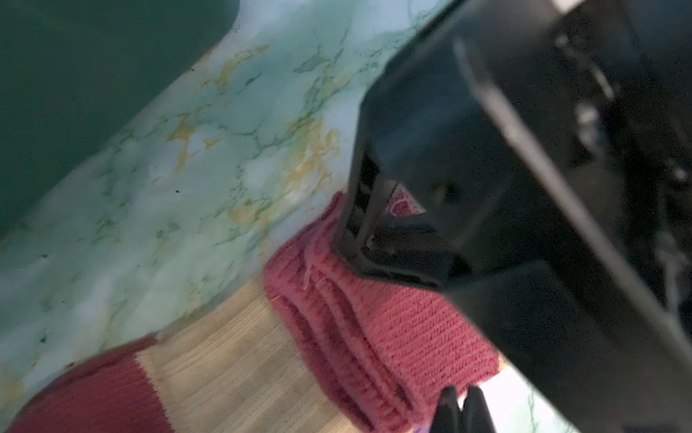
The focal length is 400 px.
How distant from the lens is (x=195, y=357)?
0.509 ft

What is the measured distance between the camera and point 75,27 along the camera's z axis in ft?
0.403

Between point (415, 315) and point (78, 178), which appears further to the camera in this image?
point (78, 178)

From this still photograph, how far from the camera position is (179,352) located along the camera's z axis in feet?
0.513

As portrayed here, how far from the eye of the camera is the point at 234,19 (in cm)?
17.2

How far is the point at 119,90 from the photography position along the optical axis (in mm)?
155

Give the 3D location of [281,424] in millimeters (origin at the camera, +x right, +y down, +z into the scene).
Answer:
(-19, 66, 157)

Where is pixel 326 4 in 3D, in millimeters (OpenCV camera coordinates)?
(-7, -88, 179)

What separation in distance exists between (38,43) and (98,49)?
0.058 ft

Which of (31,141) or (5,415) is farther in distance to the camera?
(5,415)

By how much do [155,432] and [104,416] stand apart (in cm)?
1.5

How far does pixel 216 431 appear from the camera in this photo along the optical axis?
15.6 cm

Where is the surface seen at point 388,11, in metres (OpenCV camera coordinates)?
(0.020, -0.089, 0.179)

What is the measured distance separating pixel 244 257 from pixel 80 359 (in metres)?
0.057

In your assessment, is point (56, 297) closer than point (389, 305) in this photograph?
No

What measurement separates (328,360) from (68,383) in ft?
0.243

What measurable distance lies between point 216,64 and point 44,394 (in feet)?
0.372

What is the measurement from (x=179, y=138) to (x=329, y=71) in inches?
2.46

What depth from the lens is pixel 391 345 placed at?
0.145m

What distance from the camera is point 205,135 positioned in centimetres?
17.5

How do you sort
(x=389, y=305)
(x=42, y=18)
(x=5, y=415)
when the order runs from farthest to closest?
(x=5, y=415), (x=389, y=305), (x=42, y=18)

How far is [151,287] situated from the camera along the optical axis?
0.558ft

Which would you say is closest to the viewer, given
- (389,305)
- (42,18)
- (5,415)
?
(42,18)
